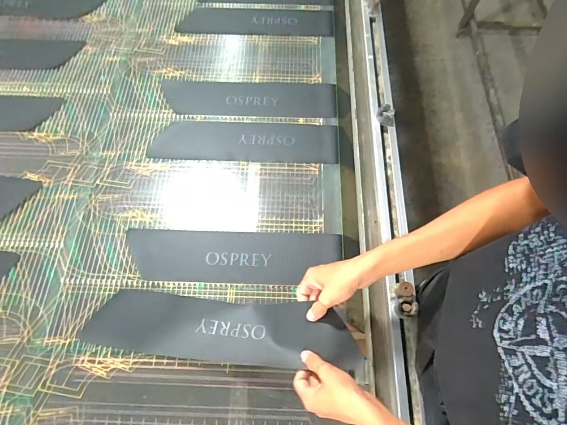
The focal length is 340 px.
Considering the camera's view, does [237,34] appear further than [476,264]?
Yes

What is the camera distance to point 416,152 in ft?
5.668

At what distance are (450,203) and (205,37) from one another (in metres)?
1.534

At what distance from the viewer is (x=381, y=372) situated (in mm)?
571

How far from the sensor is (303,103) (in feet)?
2.652

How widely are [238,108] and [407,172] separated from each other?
1.235 meters

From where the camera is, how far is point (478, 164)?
5.814 feet

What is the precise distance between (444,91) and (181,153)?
5.713ft

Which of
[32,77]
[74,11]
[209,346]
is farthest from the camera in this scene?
[74,11]

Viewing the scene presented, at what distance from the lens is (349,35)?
92.0 centimetres

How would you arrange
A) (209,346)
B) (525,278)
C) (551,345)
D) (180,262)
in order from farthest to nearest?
(180,262)
(209,346)
(525,278)
(551,345)

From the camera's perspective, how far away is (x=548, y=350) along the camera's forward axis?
10.63 inches

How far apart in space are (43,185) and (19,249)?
14.1 cm

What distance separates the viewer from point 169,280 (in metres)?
0.642

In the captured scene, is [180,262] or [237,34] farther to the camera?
[237,34]

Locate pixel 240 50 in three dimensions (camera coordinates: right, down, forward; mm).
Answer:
(-110, -418, 868)

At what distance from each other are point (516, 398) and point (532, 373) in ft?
0.095

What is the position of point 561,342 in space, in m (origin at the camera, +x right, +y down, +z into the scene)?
(0.215, 0.100, 0.259)

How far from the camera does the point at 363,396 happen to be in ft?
1.424

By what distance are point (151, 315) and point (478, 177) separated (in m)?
1.801

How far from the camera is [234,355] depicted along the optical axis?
0.569 meters

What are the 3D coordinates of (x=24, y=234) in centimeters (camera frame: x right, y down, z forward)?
(-52.5, 4.4, 68.1)
